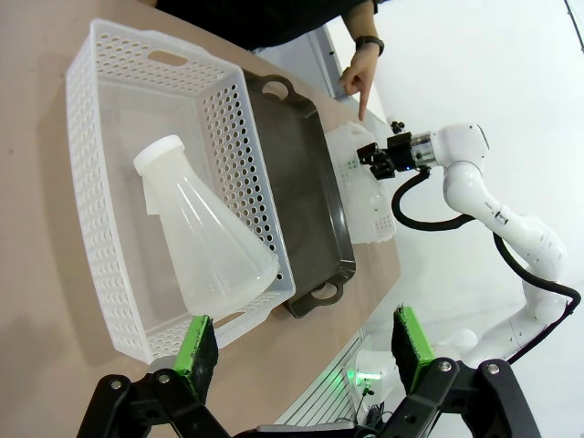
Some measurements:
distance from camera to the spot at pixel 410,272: 69.3 in.
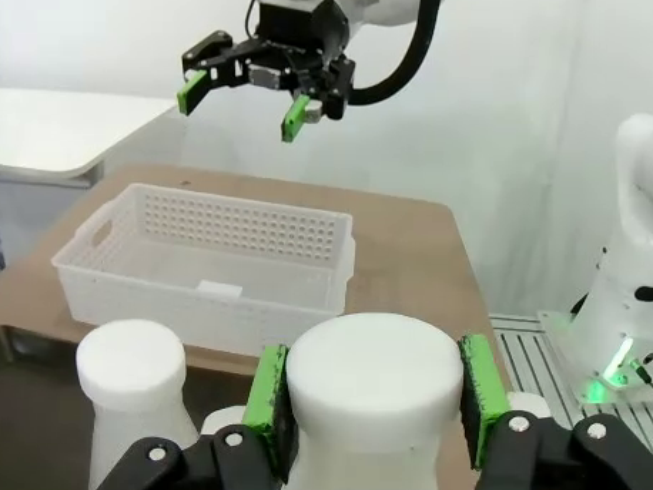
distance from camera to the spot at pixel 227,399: 16.5 in.
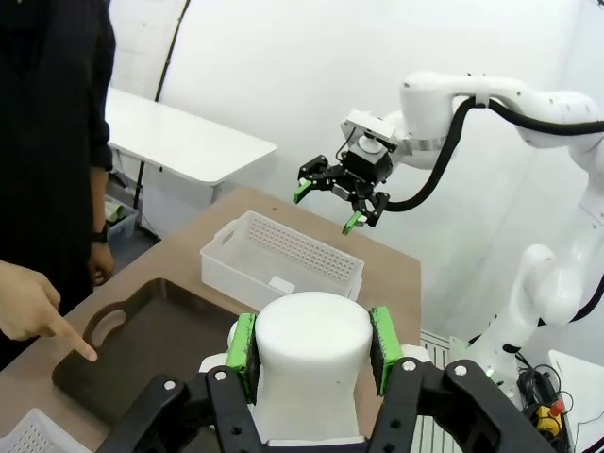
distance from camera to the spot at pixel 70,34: 13.8 in.
